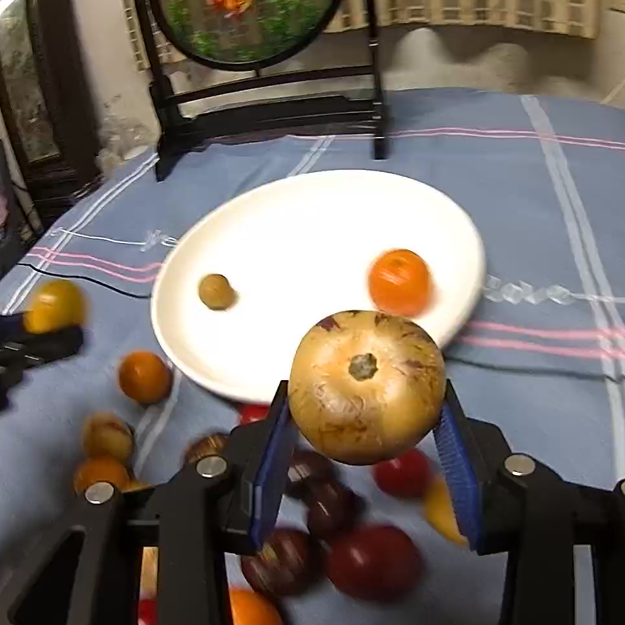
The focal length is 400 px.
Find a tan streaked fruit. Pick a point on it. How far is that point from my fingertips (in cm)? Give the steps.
Where the fingertips would meet: pixel (371, 400), depth ≈ 12.9 cm
Tan streaked fruit: pixel (367, 386), depth ≈ 9.9 cm
Forward = object depth - fingertip depth = 9.9 - 12.9 = -3.0 cm
Right of the fingertips ≈ -0.1 cm
Down from the fingertips ≈ -1.2 cm
Total distance = √(forward² + right² + down²) = √((-3.0)² + (-0.1)² + (-1.2)²) = 3.2 cm
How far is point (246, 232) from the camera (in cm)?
36.5
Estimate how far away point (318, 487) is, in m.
0.180
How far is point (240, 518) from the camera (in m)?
0.063
